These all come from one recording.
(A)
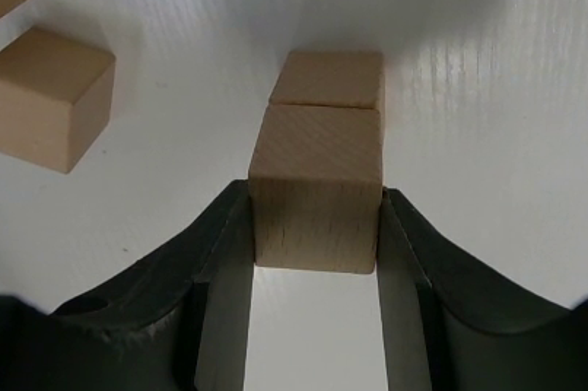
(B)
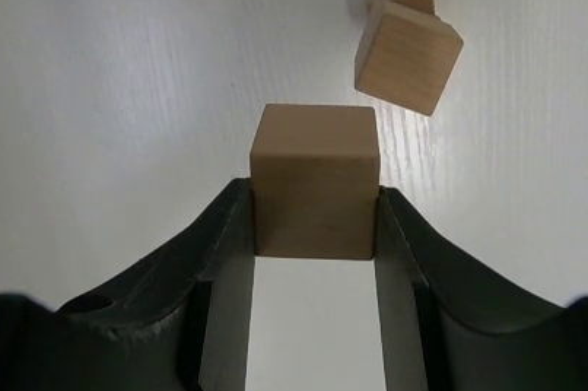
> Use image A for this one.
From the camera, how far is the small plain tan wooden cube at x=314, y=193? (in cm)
Depth: 12.9 cm.
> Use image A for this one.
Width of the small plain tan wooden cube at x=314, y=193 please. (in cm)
About 3.0 cm across.
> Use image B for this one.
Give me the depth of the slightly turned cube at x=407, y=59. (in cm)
The depth is 19.6 cm.
